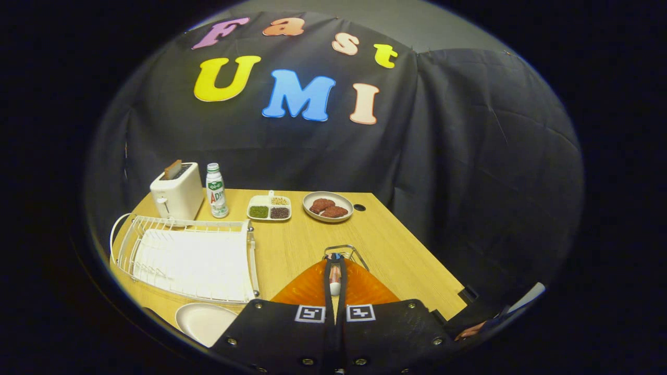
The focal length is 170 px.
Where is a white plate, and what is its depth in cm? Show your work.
Location: (341, 201)
Opposite edges: (302, 201), (352, 212)
Size in pixels = sqrt((352 - 302)^2 + (212 - 201)^2) = 51 px
Physical size ≈ 19.6 cm
Depth = focal length * physical size / size in pixels = 170 * 19.6 / 51 = 65.3 cm
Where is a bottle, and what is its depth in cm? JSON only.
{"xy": [214, 177], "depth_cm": 38.7}
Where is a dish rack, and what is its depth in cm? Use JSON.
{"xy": [200, 253], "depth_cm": 29.7}
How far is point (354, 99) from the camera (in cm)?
82.6
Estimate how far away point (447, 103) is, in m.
0.73
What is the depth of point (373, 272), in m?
0.37
